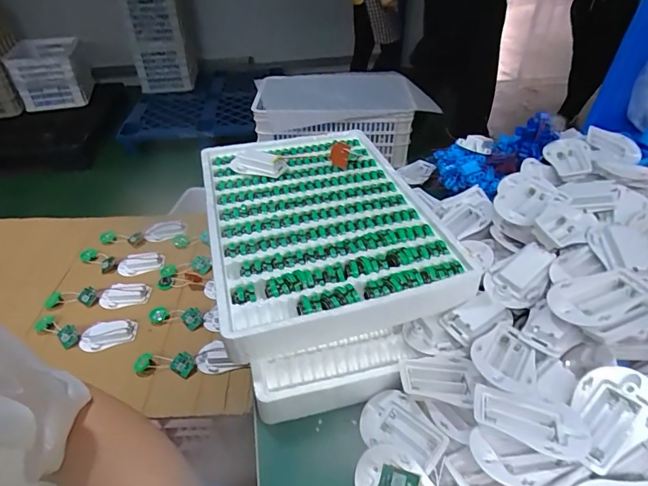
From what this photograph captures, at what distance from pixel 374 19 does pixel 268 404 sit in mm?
2205

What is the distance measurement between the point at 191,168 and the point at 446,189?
1.780 meters

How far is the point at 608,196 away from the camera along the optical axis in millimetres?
437

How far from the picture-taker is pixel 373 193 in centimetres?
51.8

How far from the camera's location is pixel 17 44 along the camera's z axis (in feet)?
6.922

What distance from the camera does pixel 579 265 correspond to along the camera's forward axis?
0.403 meters

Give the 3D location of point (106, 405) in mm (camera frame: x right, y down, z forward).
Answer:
(-187, 140, 350)

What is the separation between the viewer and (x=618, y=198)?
17.25 inches

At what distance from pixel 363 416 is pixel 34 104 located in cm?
258.6

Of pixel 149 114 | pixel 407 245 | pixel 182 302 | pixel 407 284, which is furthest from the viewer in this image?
pixel 149 114

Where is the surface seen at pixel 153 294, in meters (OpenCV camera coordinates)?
(-0.286, 0.087, 0.687)

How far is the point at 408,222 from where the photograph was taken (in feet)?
1.533

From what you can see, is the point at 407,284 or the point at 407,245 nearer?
the point at 407,284

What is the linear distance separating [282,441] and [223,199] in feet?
0.946

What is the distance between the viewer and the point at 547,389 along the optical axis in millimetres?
337

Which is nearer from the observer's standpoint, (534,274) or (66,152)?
(534,274)

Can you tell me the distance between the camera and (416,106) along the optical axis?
133.4 centimetres

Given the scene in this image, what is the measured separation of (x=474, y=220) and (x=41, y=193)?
7.319 ft

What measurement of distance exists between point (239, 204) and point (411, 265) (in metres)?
0.223

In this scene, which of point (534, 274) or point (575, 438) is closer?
point (575, 438)

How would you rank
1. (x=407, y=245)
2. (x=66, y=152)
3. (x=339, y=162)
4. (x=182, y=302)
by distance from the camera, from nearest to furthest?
(x=407, y=245)
(x=339, y=162)
(x=182, y=302)
(x=66, y=152)

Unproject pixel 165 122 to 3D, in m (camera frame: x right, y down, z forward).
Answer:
(-0.891, -0.676, 2.288)

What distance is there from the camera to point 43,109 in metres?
2.221
